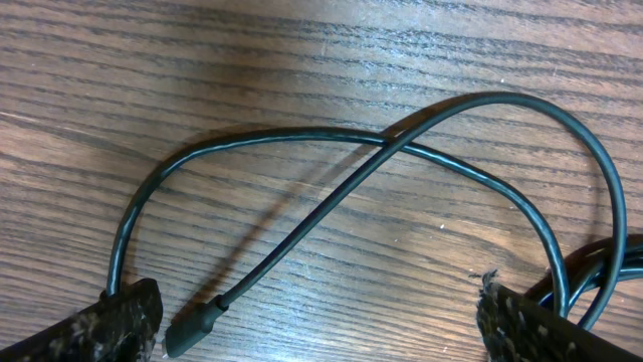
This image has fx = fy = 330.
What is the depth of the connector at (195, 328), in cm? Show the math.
Real size ≈ 1.0 cm
Edge pixels: (186, 317), (202, 337)
Apparent size = √((202 - 186)² + (337 - 317)²) = 26 px
Depth = focal length × real size / apparent size = 330 × 1.0 / 26 = 12.7 cm
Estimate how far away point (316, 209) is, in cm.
12.3
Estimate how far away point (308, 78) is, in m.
0.11
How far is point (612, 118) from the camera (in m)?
0.12
